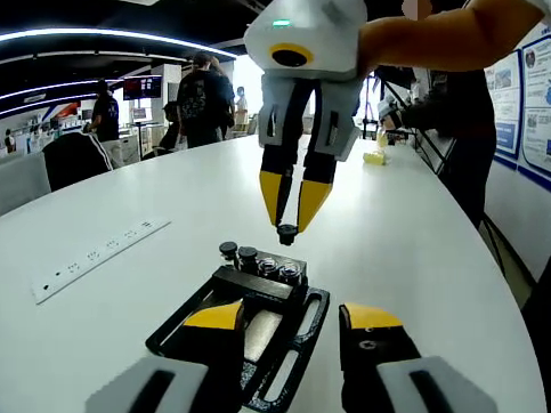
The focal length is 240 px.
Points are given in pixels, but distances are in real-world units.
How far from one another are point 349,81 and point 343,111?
2.4cm

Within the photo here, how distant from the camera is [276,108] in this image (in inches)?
7.46

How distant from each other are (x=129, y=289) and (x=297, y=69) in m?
0.299

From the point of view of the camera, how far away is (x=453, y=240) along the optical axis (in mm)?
335

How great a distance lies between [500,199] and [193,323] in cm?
280.7

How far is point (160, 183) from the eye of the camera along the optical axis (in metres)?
0.649

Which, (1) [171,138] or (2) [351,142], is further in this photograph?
(1) [171,138]

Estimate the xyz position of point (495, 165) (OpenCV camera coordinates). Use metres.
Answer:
(2.387, -0.420, 1.773)

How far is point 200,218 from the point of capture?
438 millimetres

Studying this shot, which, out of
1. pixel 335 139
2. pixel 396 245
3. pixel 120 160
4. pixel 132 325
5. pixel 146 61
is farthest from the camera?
pixel 146 61

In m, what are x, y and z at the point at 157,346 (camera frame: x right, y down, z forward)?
(-0.110, 0.127, 0.174)

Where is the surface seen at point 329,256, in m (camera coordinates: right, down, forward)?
(0.074, 0.070, 0.325)

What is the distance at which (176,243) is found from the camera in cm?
35.5

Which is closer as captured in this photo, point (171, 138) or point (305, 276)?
point (305, 276)

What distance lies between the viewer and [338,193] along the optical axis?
1.855 feet

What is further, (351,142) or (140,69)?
(140,69)

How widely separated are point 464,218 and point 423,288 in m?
0.299

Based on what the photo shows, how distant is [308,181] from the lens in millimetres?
186

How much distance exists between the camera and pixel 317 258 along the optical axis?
1.054 ft

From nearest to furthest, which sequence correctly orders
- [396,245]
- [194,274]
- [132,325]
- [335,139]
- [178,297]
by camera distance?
[335,139] → [132,325] → [178,297] → [194,274] → [396,245]

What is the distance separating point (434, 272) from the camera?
26.9 cm

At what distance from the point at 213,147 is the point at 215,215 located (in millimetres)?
875

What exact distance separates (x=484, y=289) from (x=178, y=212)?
21.26 inches
